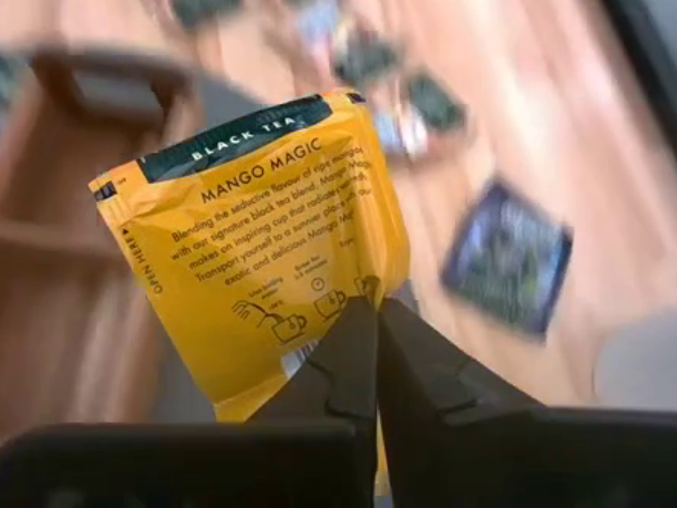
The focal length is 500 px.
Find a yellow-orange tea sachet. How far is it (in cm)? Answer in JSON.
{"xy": [256, 233], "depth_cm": 10.1}
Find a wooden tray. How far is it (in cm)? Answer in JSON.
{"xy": [40, 280], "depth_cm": 22.3}
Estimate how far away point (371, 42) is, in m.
0.322
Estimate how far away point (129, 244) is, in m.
0.096
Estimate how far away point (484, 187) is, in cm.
29.9
